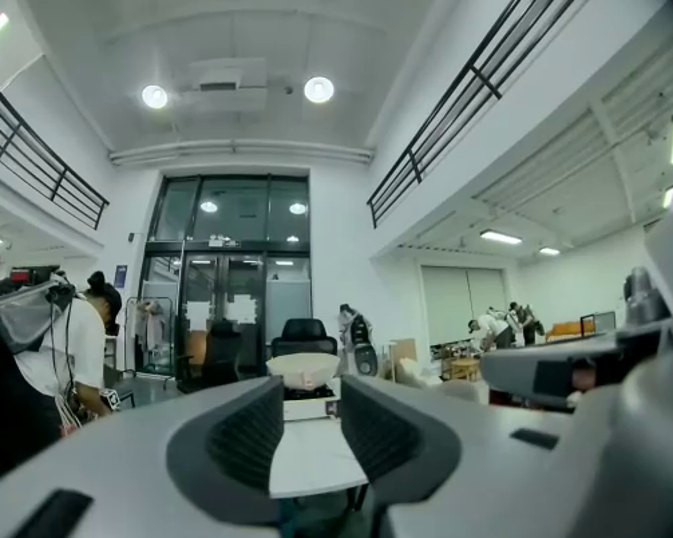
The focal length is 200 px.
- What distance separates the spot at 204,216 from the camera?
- ~363.9 centimeters
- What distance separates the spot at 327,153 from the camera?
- ~410.8 centimeters
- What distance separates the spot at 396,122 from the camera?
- ~329.9 centimeters
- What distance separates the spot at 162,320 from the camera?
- ~268.6 centimeters
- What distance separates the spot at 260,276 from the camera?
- ~357.4 centimeters
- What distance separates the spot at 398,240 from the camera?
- ~324.6 centimeters
